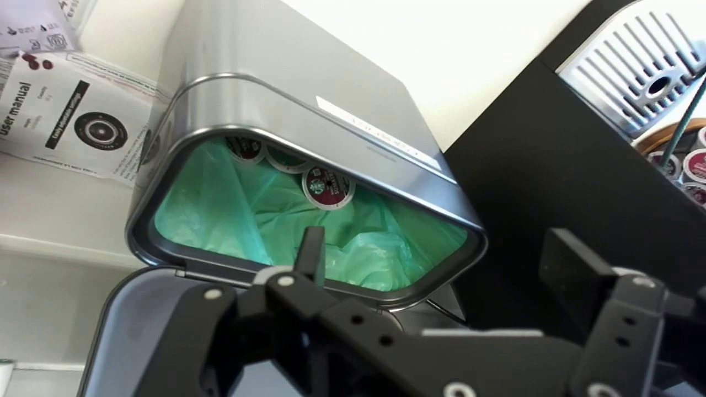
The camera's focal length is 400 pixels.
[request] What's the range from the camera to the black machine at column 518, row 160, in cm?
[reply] 43.8 centimetres
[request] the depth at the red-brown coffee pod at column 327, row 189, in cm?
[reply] 37.3 centimetres
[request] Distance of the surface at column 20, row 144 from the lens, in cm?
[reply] 38.5 centimetres
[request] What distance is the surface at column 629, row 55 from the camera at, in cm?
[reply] 43.2 centimetres
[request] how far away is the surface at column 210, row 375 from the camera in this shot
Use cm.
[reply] 8.2 centimetres
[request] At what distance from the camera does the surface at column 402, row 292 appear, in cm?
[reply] 35.6 centimetres
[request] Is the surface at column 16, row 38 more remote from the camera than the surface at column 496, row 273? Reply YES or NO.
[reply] NO
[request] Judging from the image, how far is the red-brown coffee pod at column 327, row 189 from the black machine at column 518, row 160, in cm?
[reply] 21.4 centimetres
